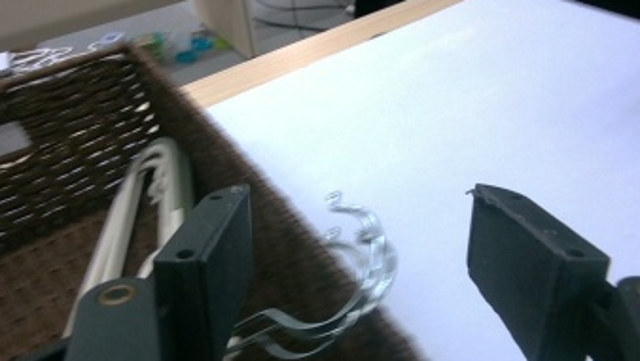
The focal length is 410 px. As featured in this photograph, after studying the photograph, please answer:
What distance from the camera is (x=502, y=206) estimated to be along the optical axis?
89mm

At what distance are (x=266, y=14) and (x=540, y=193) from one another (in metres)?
1.95

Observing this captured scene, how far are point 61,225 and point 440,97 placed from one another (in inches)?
14.60

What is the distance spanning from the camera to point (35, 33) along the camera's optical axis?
51.40 inches

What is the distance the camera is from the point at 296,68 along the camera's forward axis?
52.5 cm

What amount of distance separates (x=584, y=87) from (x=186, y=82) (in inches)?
59.39

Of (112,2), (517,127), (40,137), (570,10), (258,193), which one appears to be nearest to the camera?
(258,193)

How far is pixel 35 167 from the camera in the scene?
310mm

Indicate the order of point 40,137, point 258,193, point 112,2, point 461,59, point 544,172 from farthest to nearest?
point 112,2
point 461,59
point 544,172
point 40,137
point 258,193

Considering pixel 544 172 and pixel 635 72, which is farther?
pixel 635 72

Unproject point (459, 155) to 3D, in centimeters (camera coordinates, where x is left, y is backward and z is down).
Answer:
(-12.6, -36.9, -2.2)

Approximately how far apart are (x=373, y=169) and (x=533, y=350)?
0.953 feet

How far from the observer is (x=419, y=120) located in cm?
40.9

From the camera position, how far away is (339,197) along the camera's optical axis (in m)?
0.34

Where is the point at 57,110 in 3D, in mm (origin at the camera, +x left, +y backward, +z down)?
(187, -298, -50)

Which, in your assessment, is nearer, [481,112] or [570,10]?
[481,112]

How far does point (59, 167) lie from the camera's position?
1.045ft

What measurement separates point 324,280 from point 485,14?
543 mm

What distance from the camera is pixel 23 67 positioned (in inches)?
70.76

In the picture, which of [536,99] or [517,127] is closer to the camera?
[517,127]

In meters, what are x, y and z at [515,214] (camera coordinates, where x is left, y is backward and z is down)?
(-0.041, -0.085, 0.007)

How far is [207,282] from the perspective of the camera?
72 millimetres

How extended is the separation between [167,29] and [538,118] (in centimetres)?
193.8
